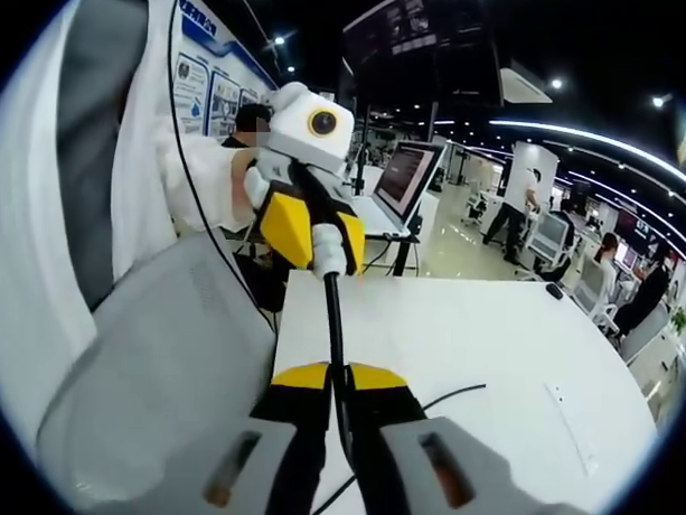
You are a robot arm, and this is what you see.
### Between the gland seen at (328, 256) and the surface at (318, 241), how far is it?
1.2 centimetres.

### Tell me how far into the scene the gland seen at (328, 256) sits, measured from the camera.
11.8 centimetres.

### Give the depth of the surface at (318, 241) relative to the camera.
12.4 centimetres.

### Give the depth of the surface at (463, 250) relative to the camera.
300.0 centimetres.

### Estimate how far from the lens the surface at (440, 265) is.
247.6 centimetres.

